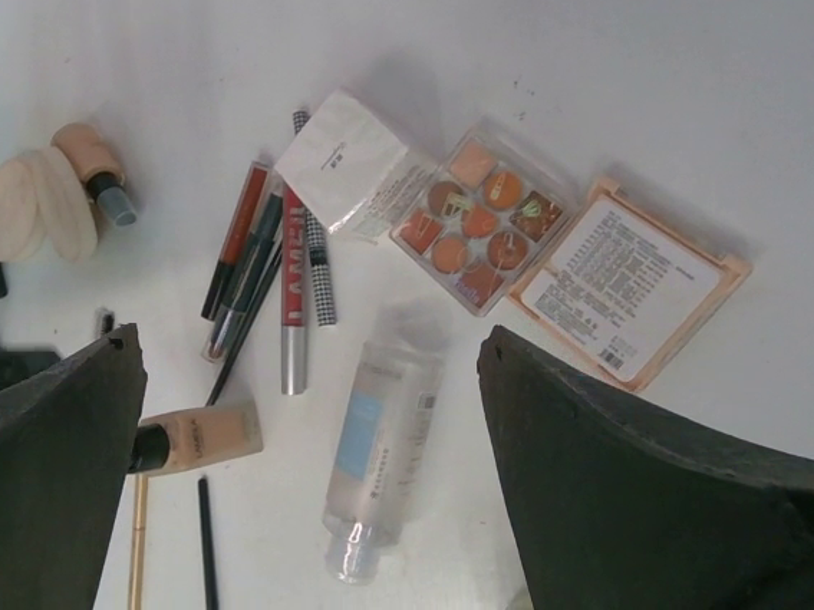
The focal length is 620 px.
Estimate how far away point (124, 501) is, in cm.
43.5
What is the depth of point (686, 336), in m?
0.25
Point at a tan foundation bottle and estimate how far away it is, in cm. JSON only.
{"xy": [188, 438], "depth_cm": 32.6}
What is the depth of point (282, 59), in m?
0.39
